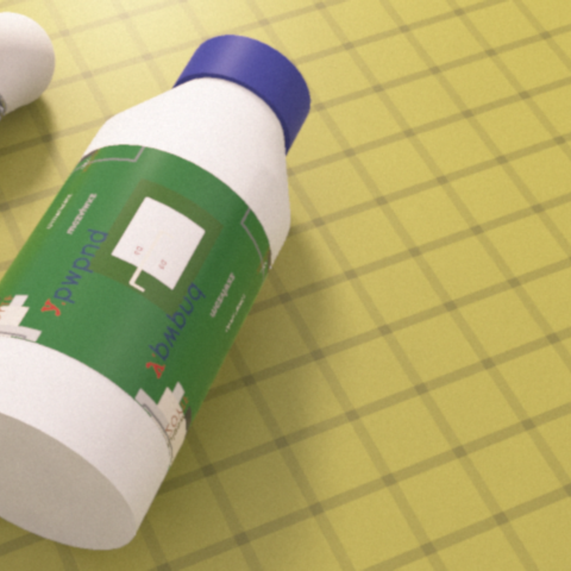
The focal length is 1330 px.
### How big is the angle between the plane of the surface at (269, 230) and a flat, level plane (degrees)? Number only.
71

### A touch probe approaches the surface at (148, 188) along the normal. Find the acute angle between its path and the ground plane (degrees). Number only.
90

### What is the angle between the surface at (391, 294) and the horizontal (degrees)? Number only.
0

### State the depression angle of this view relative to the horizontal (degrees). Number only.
54

